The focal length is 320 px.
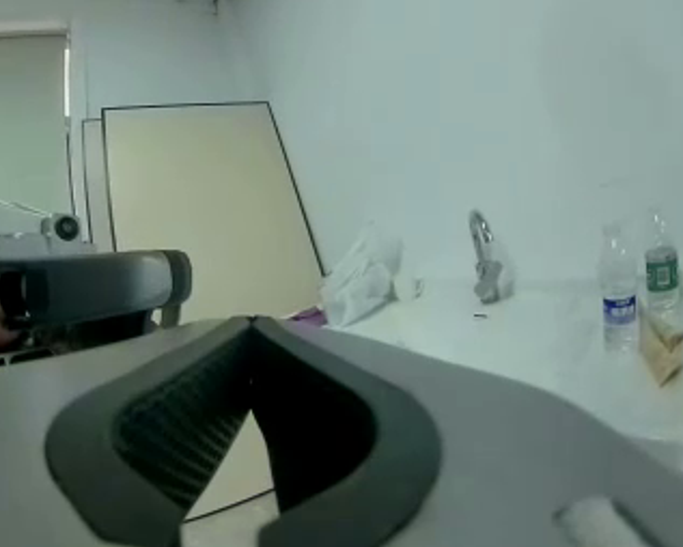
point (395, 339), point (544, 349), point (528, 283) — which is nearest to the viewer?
point (544, 349)

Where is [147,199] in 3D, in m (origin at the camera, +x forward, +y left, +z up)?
(1.202, 0.817, 0.278)

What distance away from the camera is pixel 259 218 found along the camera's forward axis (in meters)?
1.492

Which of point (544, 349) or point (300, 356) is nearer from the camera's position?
point (300, 356)

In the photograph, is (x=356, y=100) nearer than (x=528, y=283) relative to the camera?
No

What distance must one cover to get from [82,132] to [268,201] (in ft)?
3.388

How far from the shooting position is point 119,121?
113.9 cm

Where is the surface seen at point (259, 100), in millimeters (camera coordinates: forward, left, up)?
(1606, 439, 961)

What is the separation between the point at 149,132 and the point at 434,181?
4.080 feet

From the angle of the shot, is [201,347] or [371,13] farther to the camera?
[371,13]

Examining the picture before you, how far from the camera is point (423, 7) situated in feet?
2.691

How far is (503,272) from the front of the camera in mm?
981

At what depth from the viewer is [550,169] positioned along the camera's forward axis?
30.89 inches

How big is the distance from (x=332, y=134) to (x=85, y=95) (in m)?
1.362

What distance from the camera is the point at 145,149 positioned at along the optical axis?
1.208 meters

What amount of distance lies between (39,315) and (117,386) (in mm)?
89

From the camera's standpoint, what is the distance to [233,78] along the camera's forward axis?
5.458ft

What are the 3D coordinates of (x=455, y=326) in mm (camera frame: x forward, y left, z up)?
(992, -328, -159)

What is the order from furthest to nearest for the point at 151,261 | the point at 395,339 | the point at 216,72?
1. the point at 216,72
2. the point at 395,339
3. the point at 151,261

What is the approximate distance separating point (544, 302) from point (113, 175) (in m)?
1.582

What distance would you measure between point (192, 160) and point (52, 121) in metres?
0.907

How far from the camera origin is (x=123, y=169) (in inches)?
45.11

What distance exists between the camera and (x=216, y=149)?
1405mm
